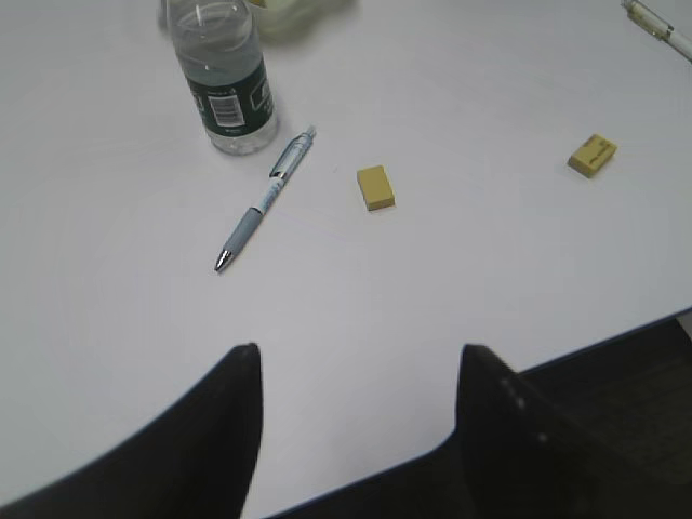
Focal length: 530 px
**In the wrist camera's image, what's the vertical gap between the bottle @ (212, 32) and the gripper's pointing direction (mm)?**
up: 74

**Work out how far left or right the grey-blue pen @ (298, 146) is from the claw. [mm]**
left: 43

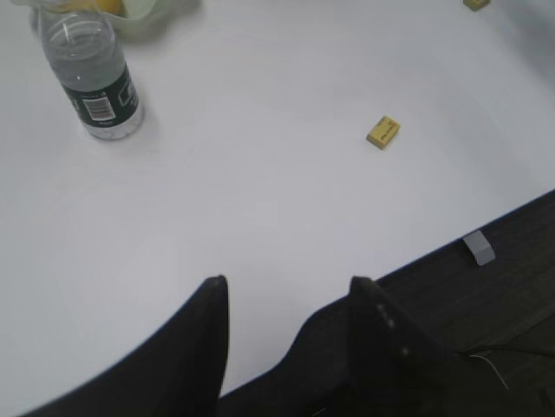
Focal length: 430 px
**Work out how far left or right the yellow eraser @ (386, 129) is from the claw. [mm]**
right: 109

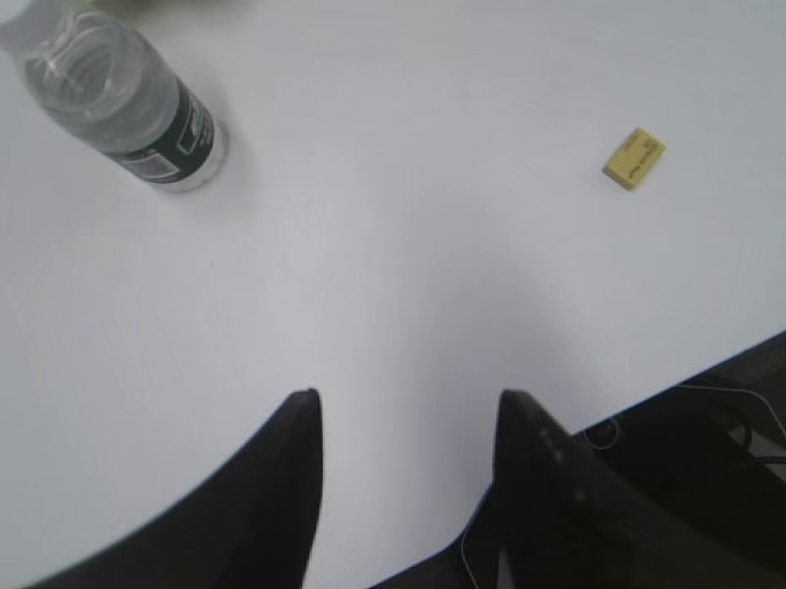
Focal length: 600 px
**Work out how far left or right the yellow eraser @ (640, 152) is from the claw. [mm]**
right: 144

